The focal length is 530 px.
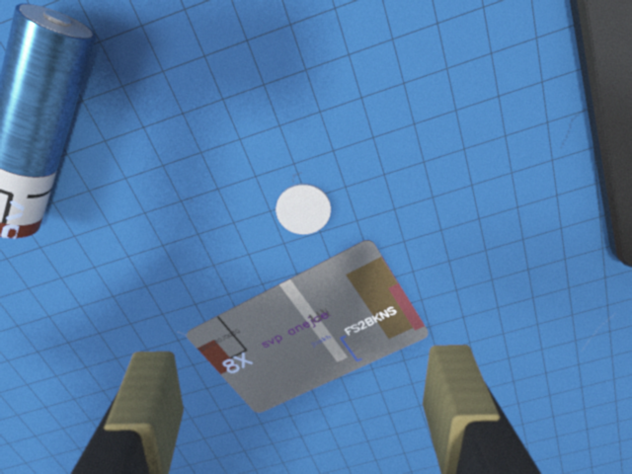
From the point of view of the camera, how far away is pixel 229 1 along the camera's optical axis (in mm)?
159

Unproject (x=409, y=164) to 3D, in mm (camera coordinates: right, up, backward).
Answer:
(32, 25, -185)

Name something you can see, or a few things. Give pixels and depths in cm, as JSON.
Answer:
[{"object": "coin", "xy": [303, 208], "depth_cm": 19.0}, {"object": "battery", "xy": [37, 110], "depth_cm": 15.3}, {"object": "card", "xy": [311, 328], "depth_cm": 21.8}]

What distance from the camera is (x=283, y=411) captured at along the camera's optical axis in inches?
9.49

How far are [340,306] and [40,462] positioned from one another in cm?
16.6

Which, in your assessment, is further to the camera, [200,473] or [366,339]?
[200,473]

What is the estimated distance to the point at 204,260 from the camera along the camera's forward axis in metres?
0.20

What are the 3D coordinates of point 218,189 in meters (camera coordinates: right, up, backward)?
(-0.034, 0.017, -0.188)

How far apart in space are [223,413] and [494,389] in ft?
0.40

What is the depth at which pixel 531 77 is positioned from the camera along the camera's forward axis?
0.17 m

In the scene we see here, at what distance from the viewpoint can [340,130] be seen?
17.9 centimetres

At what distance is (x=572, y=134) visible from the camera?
0.18 metres

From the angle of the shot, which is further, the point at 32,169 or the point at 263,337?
the point at 263,337

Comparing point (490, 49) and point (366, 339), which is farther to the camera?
point (366, 339)

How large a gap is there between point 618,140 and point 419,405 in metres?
0.14

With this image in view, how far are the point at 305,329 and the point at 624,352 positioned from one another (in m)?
0.14

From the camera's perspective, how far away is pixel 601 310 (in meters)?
0.22

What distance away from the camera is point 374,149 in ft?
0.60
